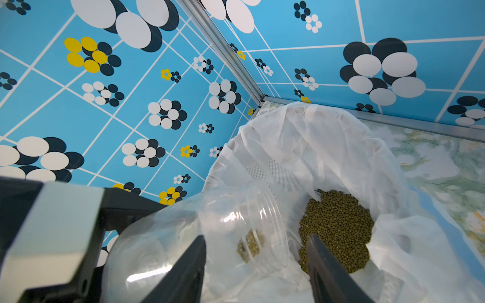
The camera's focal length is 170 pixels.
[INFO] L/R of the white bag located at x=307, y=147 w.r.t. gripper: Right.
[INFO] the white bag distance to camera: 28 cm.
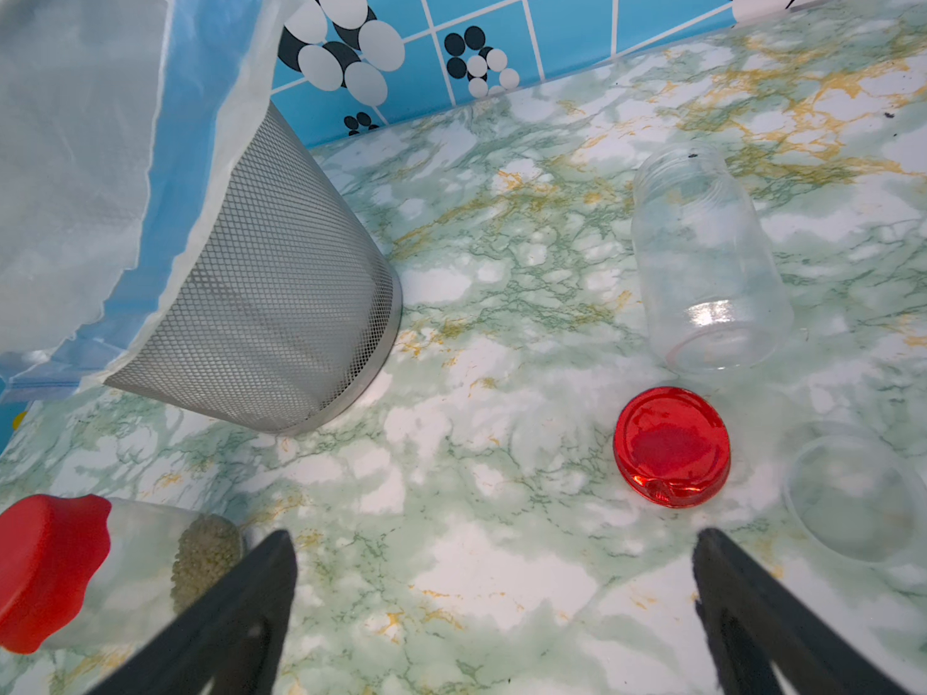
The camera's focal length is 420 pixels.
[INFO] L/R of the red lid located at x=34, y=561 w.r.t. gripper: Left.
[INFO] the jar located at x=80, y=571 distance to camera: 22 cm.
